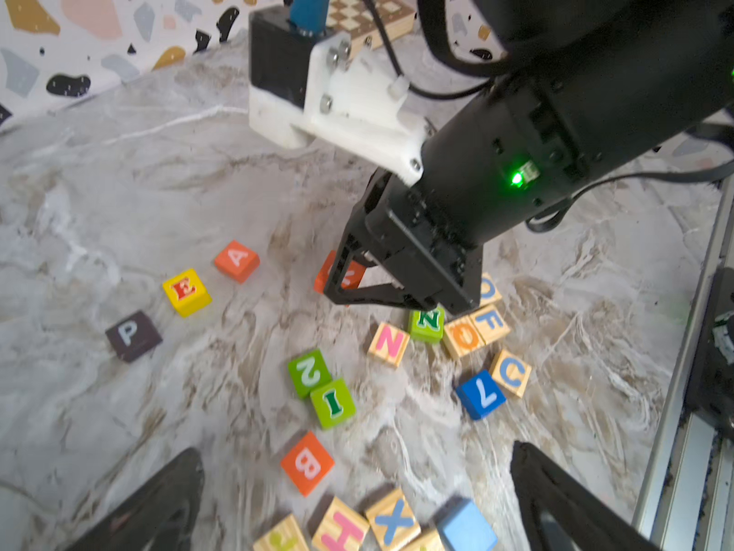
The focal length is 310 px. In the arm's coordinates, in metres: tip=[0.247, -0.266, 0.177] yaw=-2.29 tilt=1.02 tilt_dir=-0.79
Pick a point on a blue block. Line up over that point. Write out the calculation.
Blue block: pixel (480, 393)
Where the gripper would land: (337, 477)
Error right in the image ≈ 0.119 m
Error up in the image ≈ 0.057 m
Image right, in the arm's axes = (cos(yaw), sin(yaw)) = (cos(-2.29), sin(-2.29)) = (-0.659, -0.752)
Image up, in the arm's axes = (-sin(yaw), cos(yaw)) = (0.752, -0.659)
Move = error right × image right + error up × image up = 0.119 × (-0.659, -0.752) + 0.057 × (0.752, -0.659) = (-0.036, -0.127) m
Target = tip + move = (0.247, -0.266) + (-0.036, -0.127) = (0.211, -0.393) m
Length of the move = √((-0.036)² + (-0.127)²) = 0.132 m
Already lined up (within 0.02 m)? 0.132 ≥ 0.02, so no
